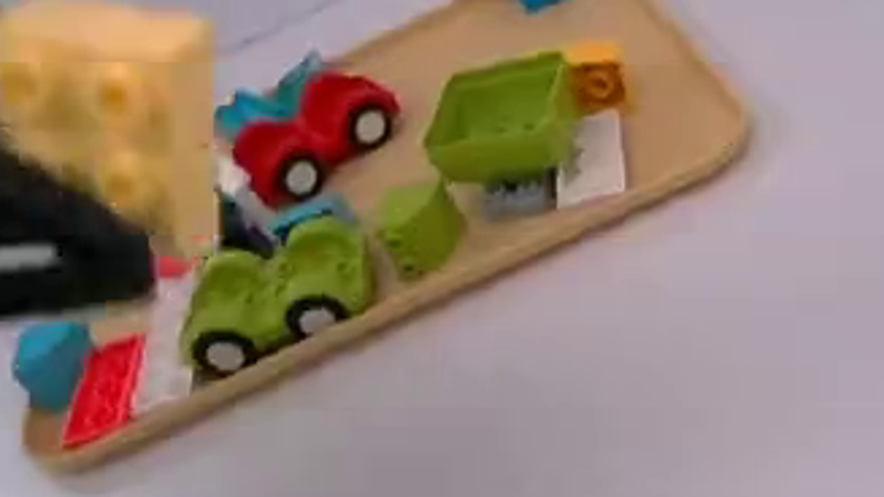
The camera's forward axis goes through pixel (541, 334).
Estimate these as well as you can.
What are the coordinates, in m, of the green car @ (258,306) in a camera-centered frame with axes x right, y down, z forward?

[-0.131, -0.013, 0.490]

